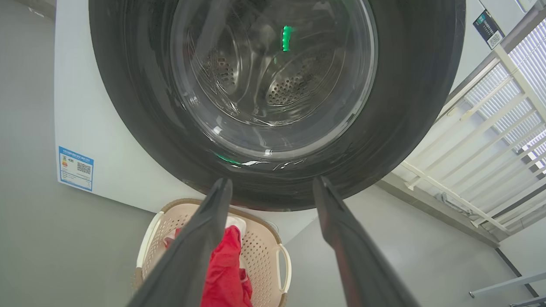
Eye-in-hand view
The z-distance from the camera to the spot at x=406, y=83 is 31.4 centimetres.
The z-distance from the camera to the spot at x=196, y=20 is 32.9 centimetres.
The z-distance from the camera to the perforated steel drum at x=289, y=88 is 40.0 centimetres.
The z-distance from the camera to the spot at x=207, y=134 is 39.3 centimetres.
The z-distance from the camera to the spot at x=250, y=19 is 33.9 centimetres.
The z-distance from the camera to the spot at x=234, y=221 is 43.6 centimetres.
